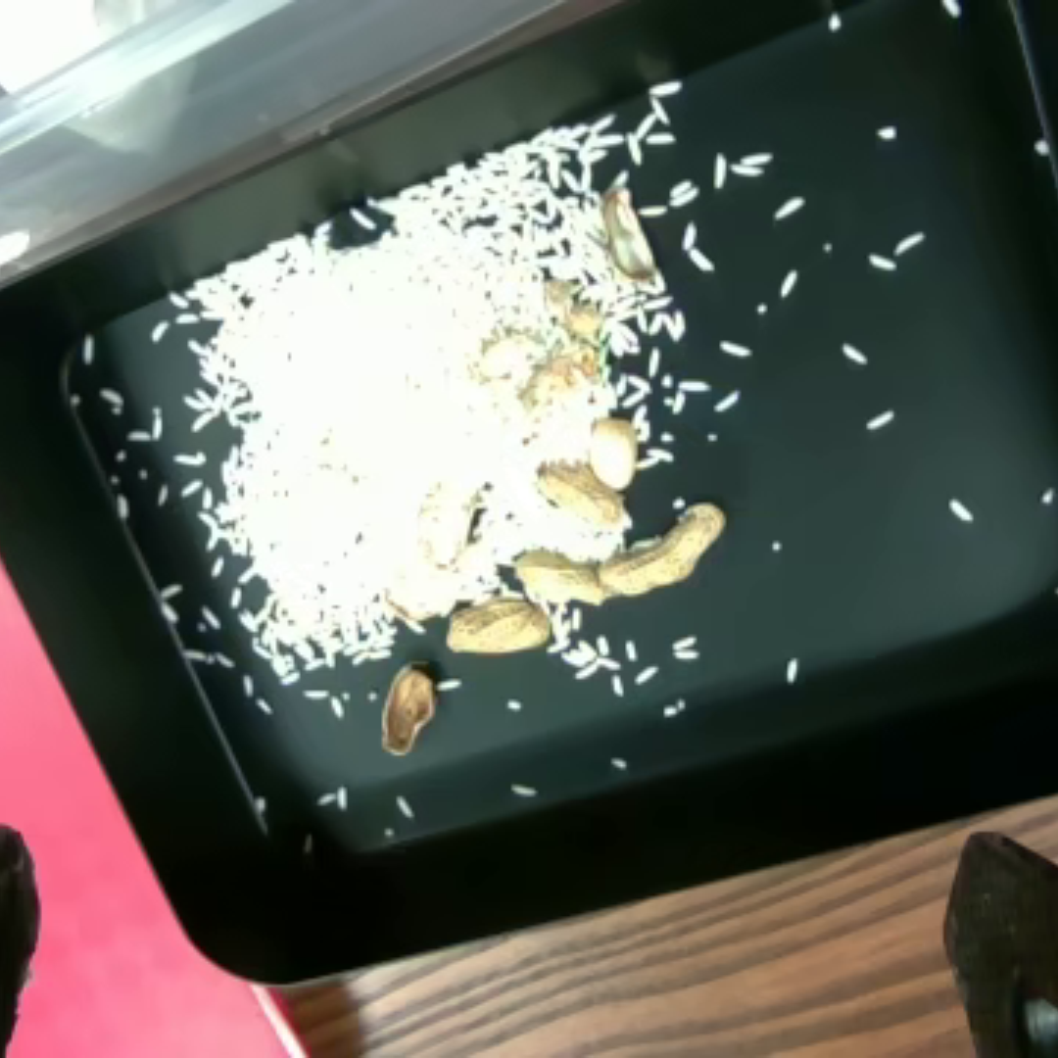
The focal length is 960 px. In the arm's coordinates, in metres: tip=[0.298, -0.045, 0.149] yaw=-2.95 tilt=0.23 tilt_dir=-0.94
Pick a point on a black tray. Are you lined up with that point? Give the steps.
Black tray: at (991, 692)
Spot straight below the gripper: (553, 532)
Offset right in the image ≈ 0.112 m
Offset up in the image ≈ -0.039 m
Image right, in the arm's axes = (cos(yaw), sin(yaw)) = (cos(-2.95), sin(-2.95)) = (-0.982, -0.190)
Image up, in the arm's axes = (-sin(yaw), cos(yaw)) = (0.190, -0.982)
Move = offset right × image right + offset up × image up = 0.112 × (-0.982, -0.190) + (-0.039) × (0.190, -0.982) = (-0.117, 0.017) m
New position = tip + move = (0.298, -0.045) + (-0.117, 0.017) = (0.181, -0.028) m
Distance to move = √((-0.117)² + 0.017²) = 0.118 m
Lined up (within 0.02 m)? 0.118 ≥ 0.02, so no
